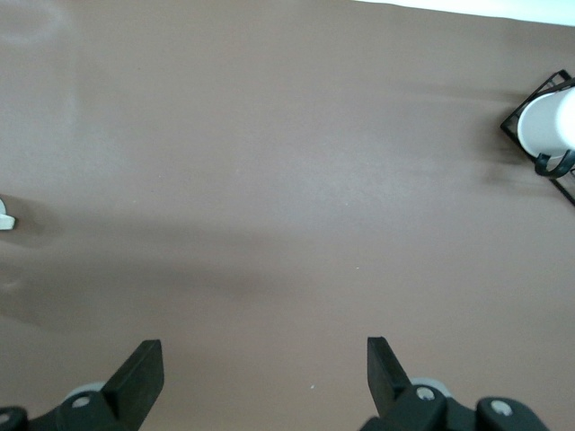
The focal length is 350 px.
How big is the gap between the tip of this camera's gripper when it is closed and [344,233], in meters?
0.451

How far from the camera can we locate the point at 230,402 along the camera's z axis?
0.619 meters

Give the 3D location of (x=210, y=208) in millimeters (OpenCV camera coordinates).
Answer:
(-137, -14, 604)

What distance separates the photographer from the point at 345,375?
61.4 cm

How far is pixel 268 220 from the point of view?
603 mm

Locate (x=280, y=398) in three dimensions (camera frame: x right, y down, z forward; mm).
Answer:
(-16, 324, 618)

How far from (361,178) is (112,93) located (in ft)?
1.489

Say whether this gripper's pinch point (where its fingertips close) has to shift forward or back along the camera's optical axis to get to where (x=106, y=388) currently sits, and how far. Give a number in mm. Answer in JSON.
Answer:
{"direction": "back", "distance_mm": 49}

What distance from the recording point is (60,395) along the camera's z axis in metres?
0.624

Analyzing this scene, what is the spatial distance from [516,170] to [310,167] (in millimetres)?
353

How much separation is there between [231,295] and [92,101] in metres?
0.416

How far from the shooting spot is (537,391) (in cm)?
60.8

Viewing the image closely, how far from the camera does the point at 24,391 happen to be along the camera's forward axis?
625mm

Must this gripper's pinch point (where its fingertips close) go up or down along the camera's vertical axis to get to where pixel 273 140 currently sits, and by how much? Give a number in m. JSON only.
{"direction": "up", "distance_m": 0.191}

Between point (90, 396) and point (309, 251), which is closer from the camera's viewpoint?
point (90, 396)

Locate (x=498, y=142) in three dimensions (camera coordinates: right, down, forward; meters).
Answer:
(0.356, -0.128, 0.590)

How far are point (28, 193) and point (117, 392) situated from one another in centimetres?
64.7

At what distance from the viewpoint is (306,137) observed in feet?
1.952

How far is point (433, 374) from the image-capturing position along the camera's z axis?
2.002 ft

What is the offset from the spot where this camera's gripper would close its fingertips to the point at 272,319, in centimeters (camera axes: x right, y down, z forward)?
(-1.9, 12.0, 44.7)

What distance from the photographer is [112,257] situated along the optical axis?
611mm

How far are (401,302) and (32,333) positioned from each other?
2.164 ft

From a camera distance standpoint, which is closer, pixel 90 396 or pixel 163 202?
pixel 90 396

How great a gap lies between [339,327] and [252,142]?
0.356 metres
